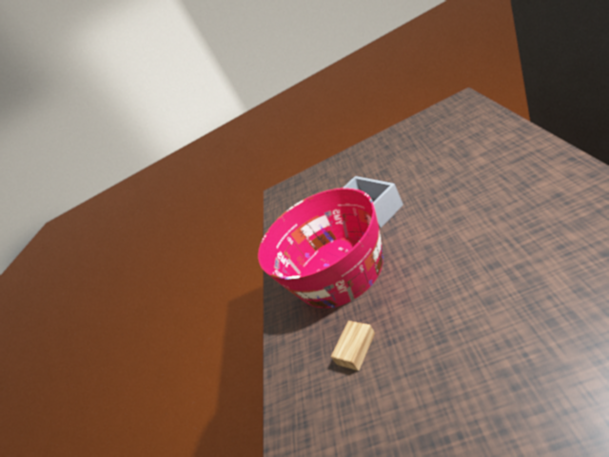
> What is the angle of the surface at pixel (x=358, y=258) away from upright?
11 degrees
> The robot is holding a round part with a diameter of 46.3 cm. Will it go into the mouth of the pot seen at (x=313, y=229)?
no
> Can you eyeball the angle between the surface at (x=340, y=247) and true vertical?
90 degrees
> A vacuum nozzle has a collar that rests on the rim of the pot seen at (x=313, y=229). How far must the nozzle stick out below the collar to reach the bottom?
10.4 cm
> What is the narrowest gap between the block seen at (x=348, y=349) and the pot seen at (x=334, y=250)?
5.0 cm
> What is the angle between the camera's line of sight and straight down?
58 degrees
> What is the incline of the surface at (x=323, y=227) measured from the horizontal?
77 degrees
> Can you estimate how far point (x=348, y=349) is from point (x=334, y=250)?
25.3 cm
